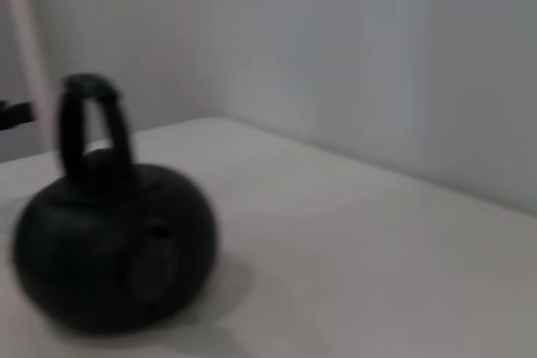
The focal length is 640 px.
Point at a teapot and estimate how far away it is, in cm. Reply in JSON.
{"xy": [113, 247], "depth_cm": 38.0}
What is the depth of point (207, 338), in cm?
40.0
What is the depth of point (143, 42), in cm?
106.5
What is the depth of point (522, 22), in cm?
51.8
